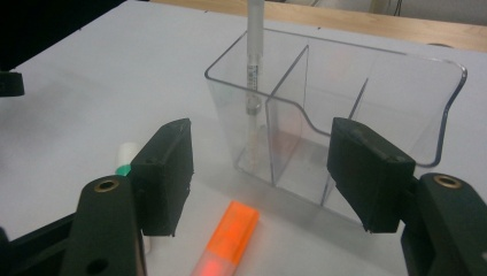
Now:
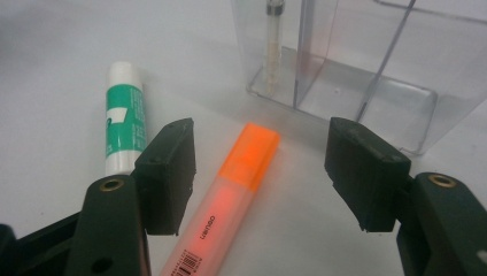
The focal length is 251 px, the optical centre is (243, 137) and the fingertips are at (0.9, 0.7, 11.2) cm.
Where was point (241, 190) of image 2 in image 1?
[225, 264]
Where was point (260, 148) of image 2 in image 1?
[241, 225]
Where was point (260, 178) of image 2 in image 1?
[241, 252]
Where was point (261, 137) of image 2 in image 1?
[243, 214]
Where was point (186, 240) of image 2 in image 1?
out of view
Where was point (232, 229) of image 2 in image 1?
out of view
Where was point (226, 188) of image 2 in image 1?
[213, 261]
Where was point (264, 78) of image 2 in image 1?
[247, 158]
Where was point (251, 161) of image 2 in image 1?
[234, 236]
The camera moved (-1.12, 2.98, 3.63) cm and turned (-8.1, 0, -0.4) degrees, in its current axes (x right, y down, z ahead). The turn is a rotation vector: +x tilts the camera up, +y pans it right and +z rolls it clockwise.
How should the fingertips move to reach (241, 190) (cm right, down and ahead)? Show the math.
In image 1: (225, 264)
Lens distortion: small
Without the rotation = (225, 264) rotated by (8.1, 0, 0.4) degrees = (225, 222)
Parallax in y = 222 − 190 = 32 px
Pixels from centre = 222 − 137 = 85 px
Depth = (focal length × move down − pixels from centre × move ahead) ÷ parallax = (251 × 2.98 − 85 × 3.63) ÷ 32 = (747.98 − 308.55) ÷ 32 = 439.43 ÷ 32 = 13.7 cm
Right of the camera = (x − centre x) × depth ÷ focal length = (241 − 243) × 13.7 ÷ 251 = -0.1 cm
Down from the camera = (y − centre y) × depth ÷ focal length = (190 − 137) × 13.7 ÷ 251 = 2.9 cm
From the fingertips = (right, down, depth) − fingertips = (-0.1, 2.9, 13.7) − (0.9, 0.7, 11.2) = (-1.0, 2.2, 2.5) cm
Between the fingers? no
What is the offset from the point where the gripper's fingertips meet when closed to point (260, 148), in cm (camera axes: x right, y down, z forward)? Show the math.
In image 1: (241, 225)
Lens distortion: small
Without the rotation = (241, 225) rotated by (8.1, 0, 0.4) degrees = (241, 187)
Parallax in y = 187 − 148 = 39 px
Pixels from centre = 187 − 137 = 50 px
Depth = (focal length × move down − pixels from centre × move ahead) ÷ parallax = (251 × 2.98 − 50 × 3.63) ÷ 39 = (747.98 − 181.5) ÷ 39 = 566.48 ÷ 39 = 14.5 cm
Right of the camera = (x − centre x) × depth ÷ focal length = (260 − 243) × 14.5 ÷ 251 = 1.0 cm
Down from the camera = (y − centre y) × depth ÷ focal length = (148 − 137) × 14.5 ÷ 251 = 0.6 cm
From the fingertips = (right, down, depth) − fingertips = (1.0, 0.6, 14.5) − (0.9, 0.7, 11.2) = (0.1, -0.1, 3.3) cm
Between the fingers? no
